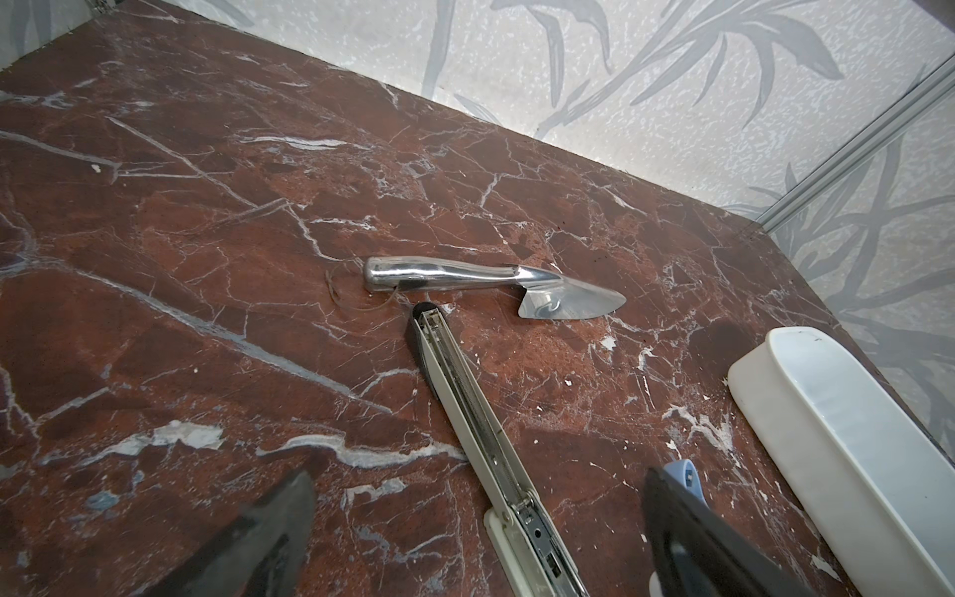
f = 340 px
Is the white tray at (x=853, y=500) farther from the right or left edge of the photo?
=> left
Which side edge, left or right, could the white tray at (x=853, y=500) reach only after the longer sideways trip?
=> left
